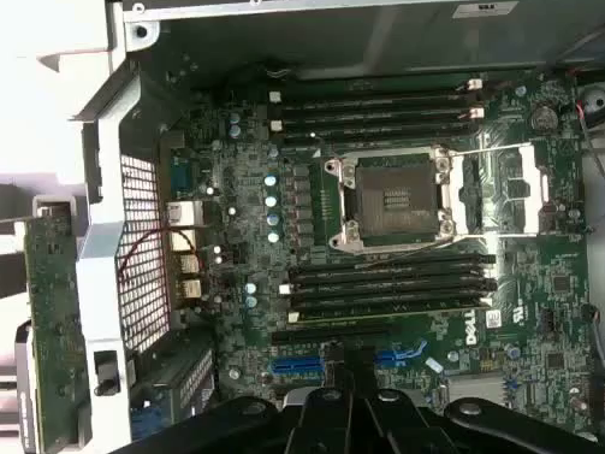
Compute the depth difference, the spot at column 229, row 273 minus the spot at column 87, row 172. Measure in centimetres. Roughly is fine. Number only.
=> 13
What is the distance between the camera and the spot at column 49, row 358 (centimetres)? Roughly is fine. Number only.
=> 31
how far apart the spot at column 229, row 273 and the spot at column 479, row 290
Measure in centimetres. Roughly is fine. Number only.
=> 18
